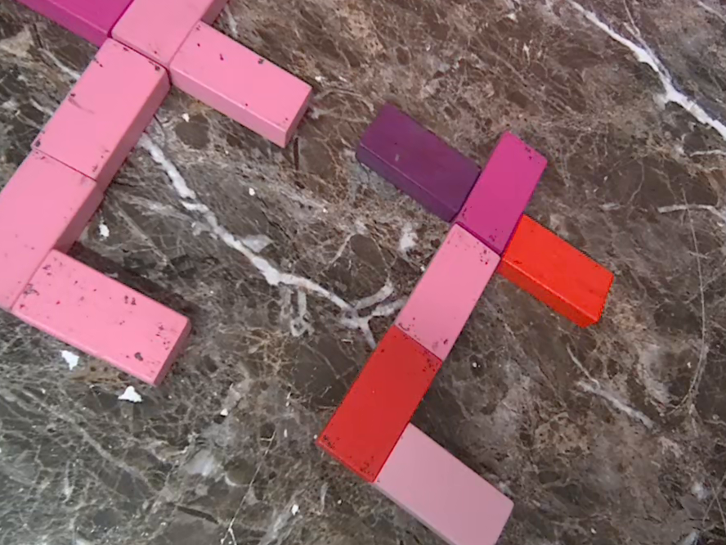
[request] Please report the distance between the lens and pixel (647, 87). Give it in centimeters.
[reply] Estimated at 35.0 cm.
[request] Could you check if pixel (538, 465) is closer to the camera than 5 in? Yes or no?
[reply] No.
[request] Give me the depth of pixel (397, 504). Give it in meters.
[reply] I'd estimate 0.246 m.
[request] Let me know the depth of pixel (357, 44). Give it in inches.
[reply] I'd estimate 12.4 in.
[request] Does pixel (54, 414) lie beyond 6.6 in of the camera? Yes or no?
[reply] Yes.
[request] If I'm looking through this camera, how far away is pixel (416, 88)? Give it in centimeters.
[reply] Close to 31.4 cm.
